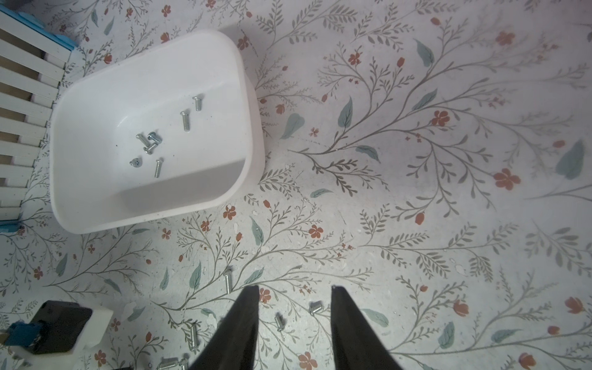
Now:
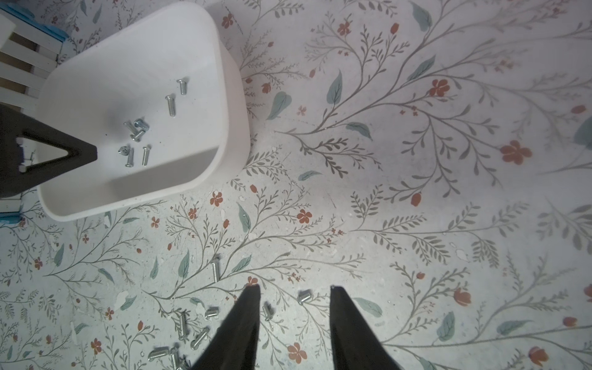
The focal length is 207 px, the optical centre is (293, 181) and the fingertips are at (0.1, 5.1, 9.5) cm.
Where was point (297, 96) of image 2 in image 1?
[310, 118]
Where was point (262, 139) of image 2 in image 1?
[276, 157]
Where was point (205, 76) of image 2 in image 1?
[221, 95]
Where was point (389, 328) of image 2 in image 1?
[395, 337]
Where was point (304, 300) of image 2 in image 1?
[315, 311]
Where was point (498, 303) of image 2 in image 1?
[492, 314]
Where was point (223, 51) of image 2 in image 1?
[245, 75]
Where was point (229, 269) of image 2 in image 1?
[241, 281]
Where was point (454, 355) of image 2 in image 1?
[453, 361]
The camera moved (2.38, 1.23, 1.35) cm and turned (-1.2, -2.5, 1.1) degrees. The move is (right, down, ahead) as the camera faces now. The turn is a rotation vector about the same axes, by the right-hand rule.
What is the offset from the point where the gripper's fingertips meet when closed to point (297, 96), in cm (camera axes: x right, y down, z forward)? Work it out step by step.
In image 1: (310, 118)
Lens distortion: small
With the camera's turn undone = (310, 118) rotated by (1.2, 2.5, -1.1) degrees = (318, 113)
Shift in x = 318 - 297 = 21 px
Pixels from centre = 318 - 293 = 25 px
Depth = (focal length · move right - pixels from centre · move ahead) / shift = (207 · 2.38 - 25 · 1.35) / 21 = (492.66 - 33.75) / 21 = 458.91 / 21 = 21.9 cm
Right of the camera ≈ 0.5 cm
Down from the camera ≈ -8.3 cm
From the fingertips = (right, down, depth) - fingertips = (0.5, -8.3, 21.9) - (0.1, 5.1, 9.5) = (0.4, -13.4, 12.4) cm
Between the fingers? no
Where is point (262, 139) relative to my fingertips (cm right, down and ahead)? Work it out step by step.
In image 1: (276, 157)
Lens distortion: small
With the camera's turn undone = (276, 157) rotated by (1.2, 2.5, -1.1) degrees = (285, 153)
Shift in x = 285 - 262 = 23 px
Pixels from centre = 285 - 293 = -8 px
Depth = (focal length · move right - pixels from centre · move ahead) / shift = (207 · 2.38 - (-8) · 1.35) / 23 = (492.66 - (-10.8)) / 23 = 503.46 / 23 = 21.9 cm
Right of the camera ≈ -3.2 cm
Down from the camera ≈ -4.1 cm
From the fingertips = (right, down, depth) - fingertips = (-3.2, -4.1, 21.9) - (0.1, 5.1, 9.5) = (-3.3, -9.2, 12.4) cm
Between the fingers? no
